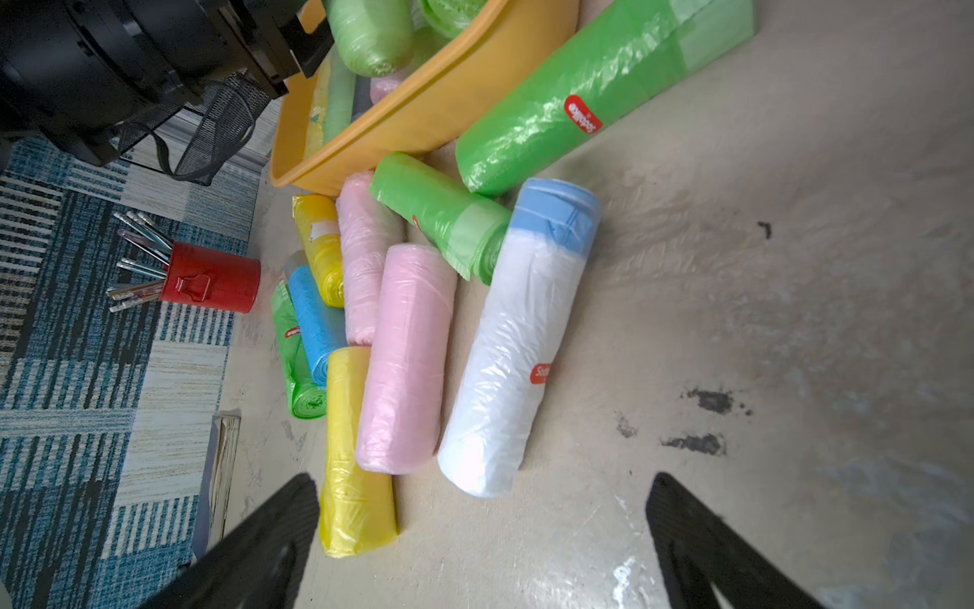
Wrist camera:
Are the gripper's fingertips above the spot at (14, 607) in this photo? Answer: yes
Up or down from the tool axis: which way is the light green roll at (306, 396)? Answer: down
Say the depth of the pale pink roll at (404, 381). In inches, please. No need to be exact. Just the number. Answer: 8
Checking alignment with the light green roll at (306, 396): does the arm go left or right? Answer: left
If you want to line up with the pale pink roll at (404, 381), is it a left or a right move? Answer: left
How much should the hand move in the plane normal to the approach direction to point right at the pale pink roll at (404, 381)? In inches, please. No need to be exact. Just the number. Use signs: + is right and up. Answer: -2, -2
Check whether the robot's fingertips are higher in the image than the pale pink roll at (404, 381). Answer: no
